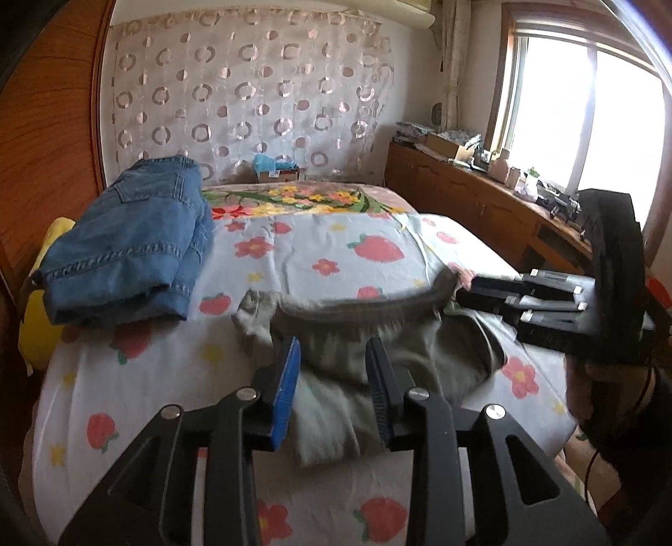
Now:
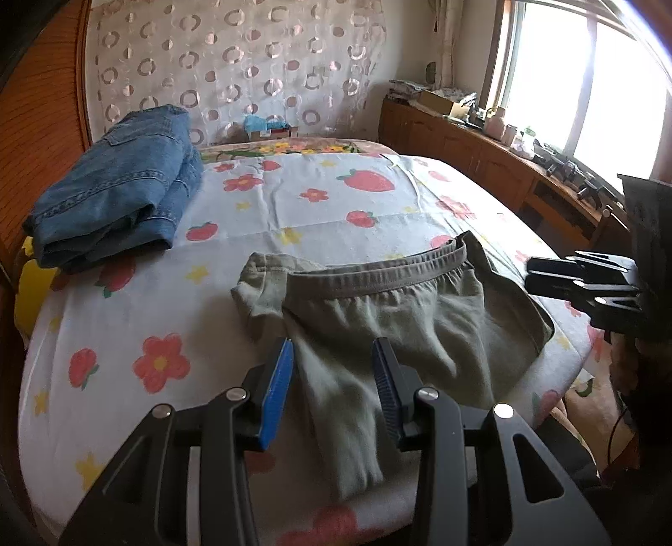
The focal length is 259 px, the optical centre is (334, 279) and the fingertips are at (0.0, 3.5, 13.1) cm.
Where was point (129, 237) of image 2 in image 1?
[144, 308]
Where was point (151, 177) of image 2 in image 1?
[165, 251]
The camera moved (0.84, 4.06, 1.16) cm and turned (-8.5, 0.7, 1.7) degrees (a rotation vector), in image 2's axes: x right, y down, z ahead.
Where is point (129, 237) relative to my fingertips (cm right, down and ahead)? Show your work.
Same point in image 1: (144, 308)
Lens distortion: too large to triangulate
Depth by eye ≈ 16.9 cm
Right of the camera ≈ -17.6 cm
Down from the camera ≈ -3.6 cm
Offset = (right, down, depth) - fingertips = (-17.6, -3.6, 16.9) - (0.0, 3.5, 13.1) = (-17.6, -7.1, 3.8) cm
Is that point where the fingertips would close? no
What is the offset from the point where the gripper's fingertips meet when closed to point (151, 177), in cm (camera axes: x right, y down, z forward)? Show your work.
Same point in image 1: (165, 251)
Lens distortion: too large to triangulate
Depth by eye ≈ 16.8 cm
Right of the camera ≈ -15.6 cm
Down from the camera ≈ -8.8 cm
Offset = (right, down, depth) - fingertips = (-15.6, -8.8, 16.8) - (0.0, 3.5, 13.1) = (-15.6, -12.3, 3.7) cm
Is that point where the fingertips would close? no
